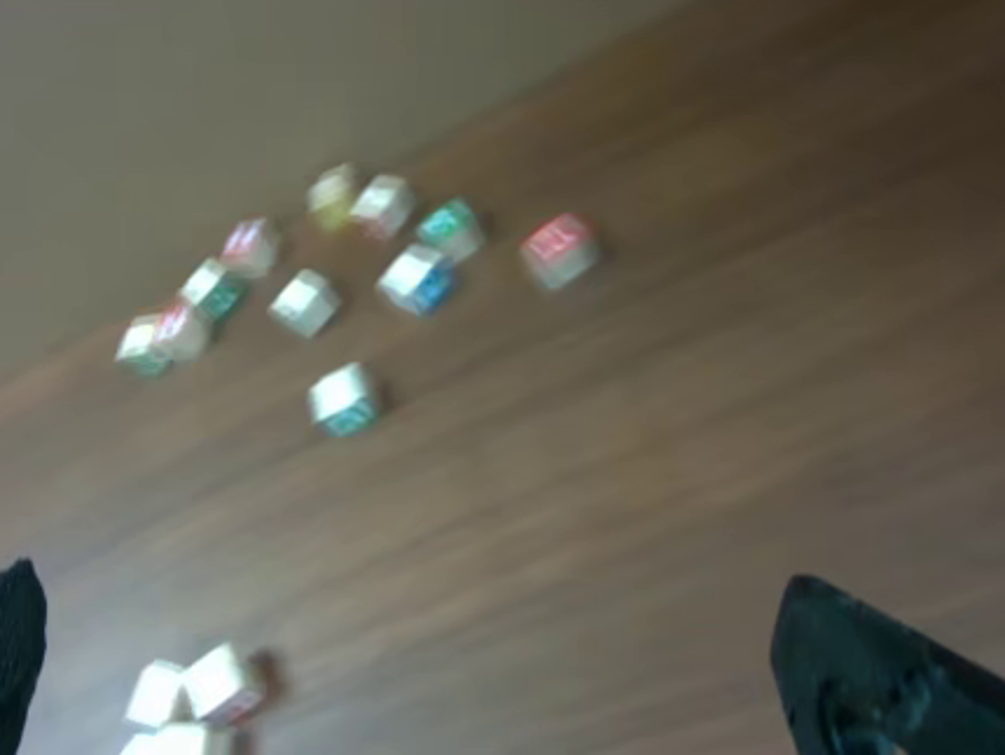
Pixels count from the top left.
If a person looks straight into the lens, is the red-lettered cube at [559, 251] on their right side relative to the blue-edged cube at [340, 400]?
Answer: no
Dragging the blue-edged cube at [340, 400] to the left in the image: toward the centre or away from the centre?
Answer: away from the centre
